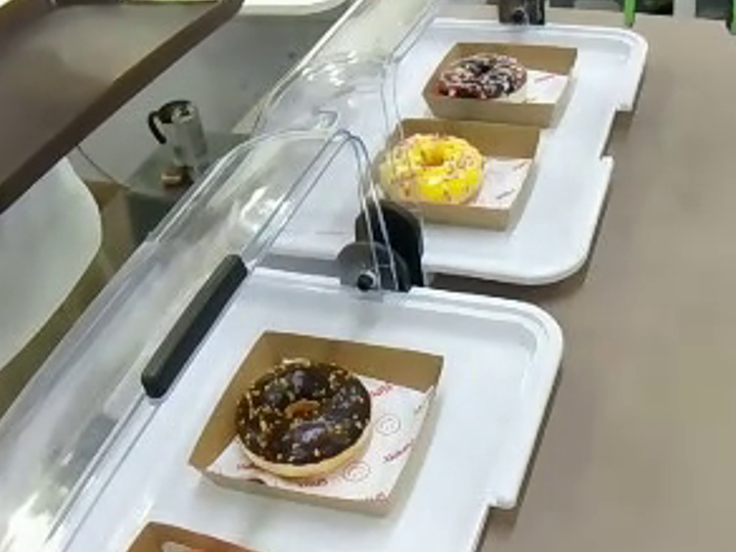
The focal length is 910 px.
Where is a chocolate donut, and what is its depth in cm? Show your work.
Position in the image: (490, 76)
Opposite edges: (439, 76), (525, 76)
Size in pixels = 525 − 439 = 86 px
Actual size ≈ 9.2 cm
Depth = focal length × actual size ÷ size in pixels = 910 × 9.2 ÷ 86 = 97.3 cm
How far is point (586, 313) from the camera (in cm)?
72.8
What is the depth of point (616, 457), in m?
0.619
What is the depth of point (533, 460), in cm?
61.3
